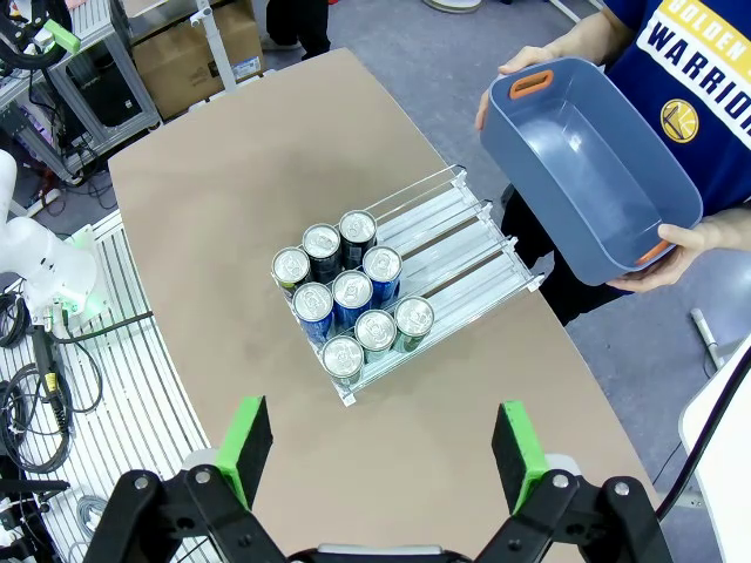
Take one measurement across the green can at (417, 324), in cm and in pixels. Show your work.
Actual size ≈ 4.4 cm
Edge pixels: (396, 324), (431, 325)
Size in pixels = sqrt((431 - 396)^2 + (325 - 324)^2) = 35 px
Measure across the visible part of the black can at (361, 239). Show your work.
Actual size ≈ 4.7 cm
Edge pixels: (342, 239), (376, 239)
Size in pixels = 376 - 342 = 34 px
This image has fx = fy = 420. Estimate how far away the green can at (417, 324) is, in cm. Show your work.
Distance = focal length * actual size / size in pixels = 420 * 4.4 / 35 = 52.8 cm
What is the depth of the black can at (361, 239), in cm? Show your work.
Distance = focal length * actual size / size in pixels = 420 * 4.7 / 34 = 58.1 cm
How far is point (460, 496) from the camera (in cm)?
58.4
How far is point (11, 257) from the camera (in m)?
0.558
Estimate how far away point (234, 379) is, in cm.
63.1
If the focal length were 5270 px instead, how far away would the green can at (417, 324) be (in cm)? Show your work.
Distance = focal length * actual size / size in pixels = 5270 * 4.4 / 35 = 662.5 cm
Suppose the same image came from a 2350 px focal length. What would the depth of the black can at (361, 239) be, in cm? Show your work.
Distance = focal length * actual size / size in pixels = 2350 * 4.7 / 34 = 324.9 cm
